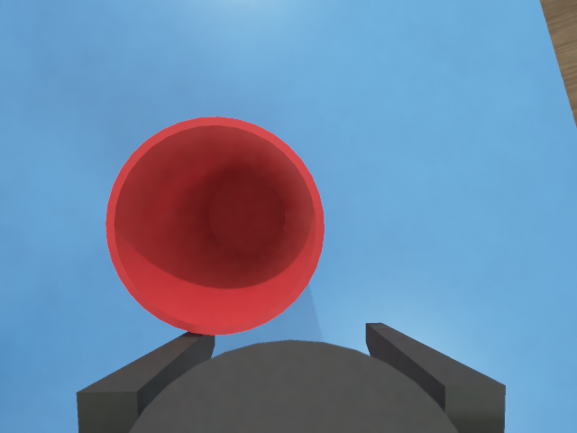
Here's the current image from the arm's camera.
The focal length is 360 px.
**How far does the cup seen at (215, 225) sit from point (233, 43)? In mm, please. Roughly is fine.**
~116mm

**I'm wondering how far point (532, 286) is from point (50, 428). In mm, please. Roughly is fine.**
~330mm

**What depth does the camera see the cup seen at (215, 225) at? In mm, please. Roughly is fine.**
~231mm

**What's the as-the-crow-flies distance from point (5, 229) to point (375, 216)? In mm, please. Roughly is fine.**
~238mm

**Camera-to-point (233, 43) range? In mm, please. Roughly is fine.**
~230mm

